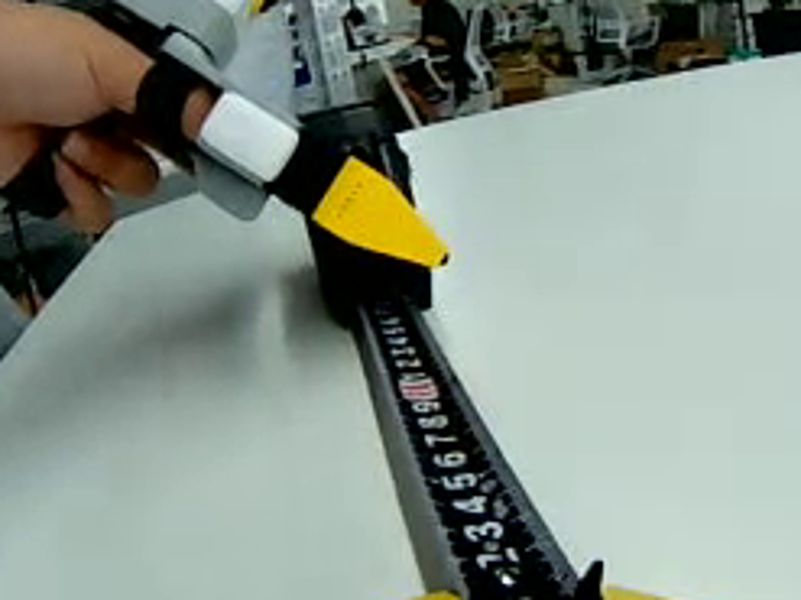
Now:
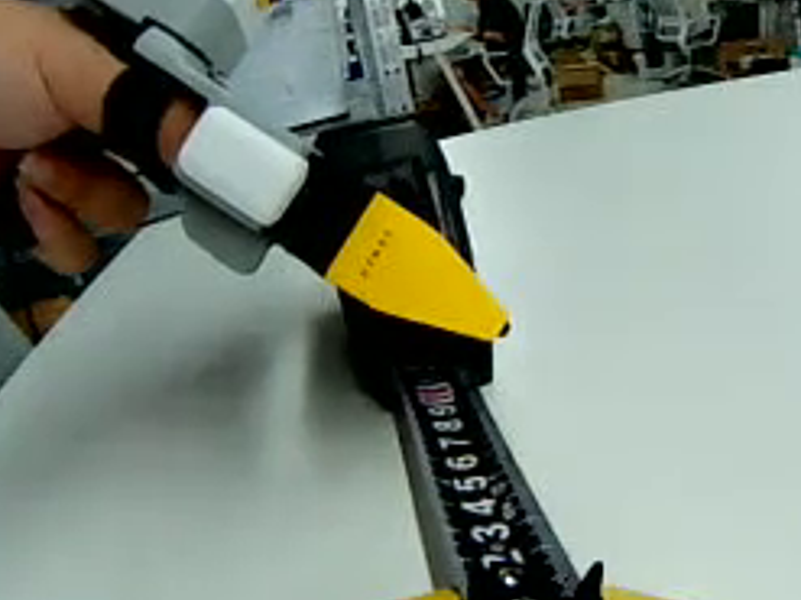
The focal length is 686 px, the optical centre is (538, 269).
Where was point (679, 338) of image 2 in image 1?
[586, 275]
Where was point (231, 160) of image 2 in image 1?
[242, 130]
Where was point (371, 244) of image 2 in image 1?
[345, 194]
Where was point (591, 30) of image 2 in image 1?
[533, 34]
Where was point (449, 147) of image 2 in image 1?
[400, 138]
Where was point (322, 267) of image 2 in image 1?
[308, 211]
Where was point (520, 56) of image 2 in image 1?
[462, 60]
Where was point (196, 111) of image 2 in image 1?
[213, 96]
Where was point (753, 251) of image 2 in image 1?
[653, 213]
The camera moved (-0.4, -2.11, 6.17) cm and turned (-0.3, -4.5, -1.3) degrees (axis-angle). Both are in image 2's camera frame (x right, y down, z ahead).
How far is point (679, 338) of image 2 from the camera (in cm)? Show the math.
Same point in image 1: (586, 275)
Lens distortion: small
With the camera's turn undone = (586, 275) rotated by (0.3, 4.5, 1.3) degrees = (640, 273)
Parallax in y = 273 - 338 = -65 px
Pixels from centre = 273 - 269 = 4 px
Depth = (focal length · move down - pixels from centre · move ahead) / parallax = (686 · (-2.11) - 4 · 6.17) / (-65) = (-1447.46 - 24.68) / (-65) = -1472.14 / (-65) = 22.6 cm
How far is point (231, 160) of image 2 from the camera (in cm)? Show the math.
Same point in image 1: (242, 130)
Lens distortion: too large to triangulate
Depth by eye ≈ 16.7 cm
